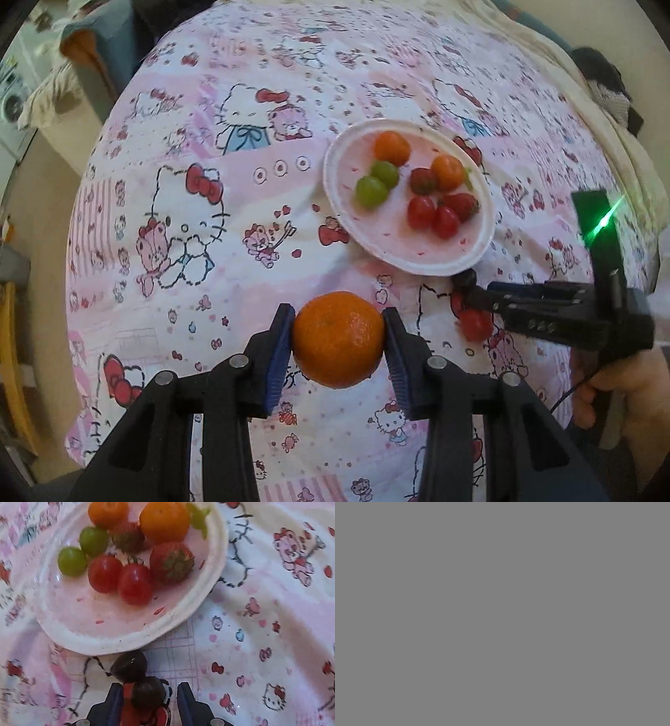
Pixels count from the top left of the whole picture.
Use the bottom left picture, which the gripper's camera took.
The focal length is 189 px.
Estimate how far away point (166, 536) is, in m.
0.14
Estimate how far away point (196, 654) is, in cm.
12.7
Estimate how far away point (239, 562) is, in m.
0.13
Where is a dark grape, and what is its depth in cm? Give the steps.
Location: (148, 691)
Endpoints: (131, 703), (163, 686)
Span in the image = √((163 - 131)² + (703 - 686)²) = 36 px
Physical span ≈ 2.5 cm
Distance from the camera = focal length × physical span / span in the image = 189 × 2.5 / 36 = 13.1 cm
